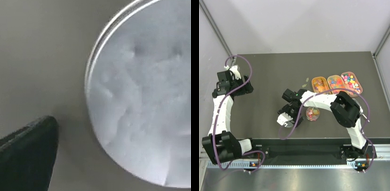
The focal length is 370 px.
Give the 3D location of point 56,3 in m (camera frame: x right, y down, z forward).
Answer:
(-0.014, -0.034, 0.142)

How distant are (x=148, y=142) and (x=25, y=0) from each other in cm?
7.3

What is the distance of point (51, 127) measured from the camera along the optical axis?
0.492 ft

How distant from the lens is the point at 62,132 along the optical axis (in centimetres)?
16.1

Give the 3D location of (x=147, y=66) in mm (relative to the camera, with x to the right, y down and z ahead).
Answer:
(20, -11, 143)

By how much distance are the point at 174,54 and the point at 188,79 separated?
0.038 ft

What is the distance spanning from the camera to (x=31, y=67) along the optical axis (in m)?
0.152

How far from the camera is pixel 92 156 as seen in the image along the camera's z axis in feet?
0.537

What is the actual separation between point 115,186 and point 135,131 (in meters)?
0.032

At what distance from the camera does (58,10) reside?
143mm

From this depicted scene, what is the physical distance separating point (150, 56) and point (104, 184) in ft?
0.207

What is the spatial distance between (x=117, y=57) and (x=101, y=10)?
19 mm

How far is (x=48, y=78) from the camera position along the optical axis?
15.3 cm

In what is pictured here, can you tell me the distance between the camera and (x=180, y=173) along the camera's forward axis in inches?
6.21

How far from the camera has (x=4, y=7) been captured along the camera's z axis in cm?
14.4

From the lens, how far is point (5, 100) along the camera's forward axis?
0.157 meters

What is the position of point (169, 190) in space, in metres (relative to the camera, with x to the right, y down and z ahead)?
(0.034, 0.043, 0.167)
